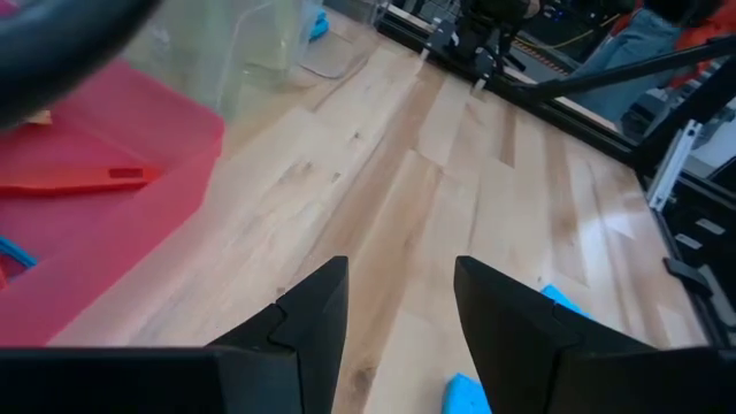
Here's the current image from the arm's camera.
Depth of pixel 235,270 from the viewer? Pixel 235,270 sits about 25.2 cm away.
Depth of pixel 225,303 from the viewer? Pixel 225,303 sits about 23.4 cm away.
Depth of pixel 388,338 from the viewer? Pixel 388,338 sits about 25.7 cm away.
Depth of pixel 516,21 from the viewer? Pixel 516,21 sits about 58.4 cm away.
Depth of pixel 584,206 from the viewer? Pixel 584,206 sits about 49.4 cm away.
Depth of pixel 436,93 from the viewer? Pixel 436,93 sits about 56.7 cm away.
